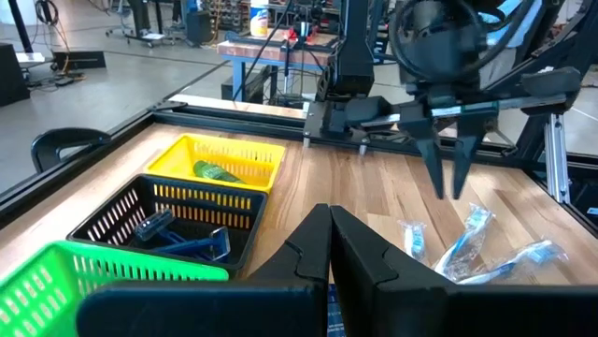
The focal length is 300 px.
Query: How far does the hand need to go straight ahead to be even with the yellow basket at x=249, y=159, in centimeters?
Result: Around 33.3 centimeters forward.
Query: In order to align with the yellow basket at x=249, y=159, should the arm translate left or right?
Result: Should be left.
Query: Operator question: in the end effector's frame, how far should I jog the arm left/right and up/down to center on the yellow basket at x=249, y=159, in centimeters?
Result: It's 8.7 centimeters left and 8.2 centimeters down in the gripper's frame.
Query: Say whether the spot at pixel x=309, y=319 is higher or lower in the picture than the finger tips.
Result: The spot at pixel x=309, y=319 is lower in the picture.
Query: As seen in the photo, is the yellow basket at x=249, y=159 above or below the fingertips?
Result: The yellow basket at x=249, y=159 appears above the fingertips in the photo.
